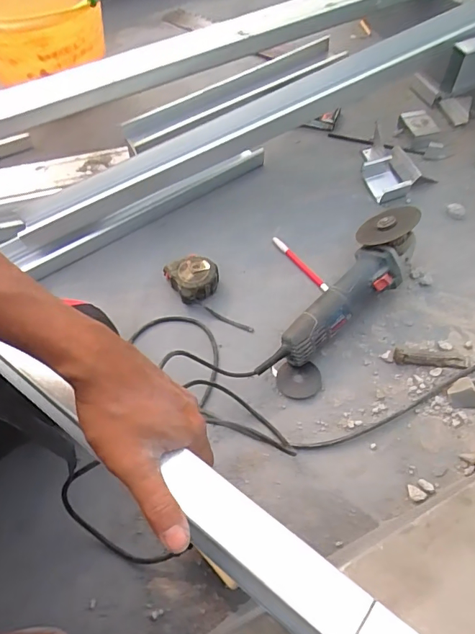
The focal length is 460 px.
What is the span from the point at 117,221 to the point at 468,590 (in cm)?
70.3

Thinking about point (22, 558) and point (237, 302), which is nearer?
point (22, 558)

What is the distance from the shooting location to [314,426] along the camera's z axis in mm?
630

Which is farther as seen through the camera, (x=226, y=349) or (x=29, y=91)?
(x=29, y=91)

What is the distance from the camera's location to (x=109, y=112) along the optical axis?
82.9 cm

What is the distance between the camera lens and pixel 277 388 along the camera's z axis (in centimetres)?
66.2

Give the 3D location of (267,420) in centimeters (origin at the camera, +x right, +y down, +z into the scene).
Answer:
(4.1, 14.2, 63.1)

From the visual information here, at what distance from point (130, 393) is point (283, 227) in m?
0.587

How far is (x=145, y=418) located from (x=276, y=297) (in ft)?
1.562

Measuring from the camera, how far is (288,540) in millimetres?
302

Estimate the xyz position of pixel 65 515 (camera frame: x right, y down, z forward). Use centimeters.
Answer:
(-21.6, 24.8, 57.6)

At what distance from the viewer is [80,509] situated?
21.80 inches

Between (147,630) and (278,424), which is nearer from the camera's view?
(147,630)

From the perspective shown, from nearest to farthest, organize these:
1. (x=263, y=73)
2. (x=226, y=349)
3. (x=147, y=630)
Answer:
(x=147, y=630), (x=226, y=349), (x=263, y=73)

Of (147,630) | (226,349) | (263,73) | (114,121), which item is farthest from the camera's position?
(263,73)

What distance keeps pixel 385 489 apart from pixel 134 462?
1.341 ft

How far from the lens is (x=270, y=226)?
841 mm

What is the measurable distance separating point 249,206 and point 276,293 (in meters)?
0.190

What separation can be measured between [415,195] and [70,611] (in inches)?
32.25

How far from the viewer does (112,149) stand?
89.0 cm

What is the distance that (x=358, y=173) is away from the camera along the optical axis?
88.8cm

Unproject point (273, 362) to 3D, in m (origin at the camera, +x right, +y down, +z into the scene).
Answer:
(0.051, 0.066, 0.663)

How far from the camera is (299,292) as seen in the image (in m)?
0.750
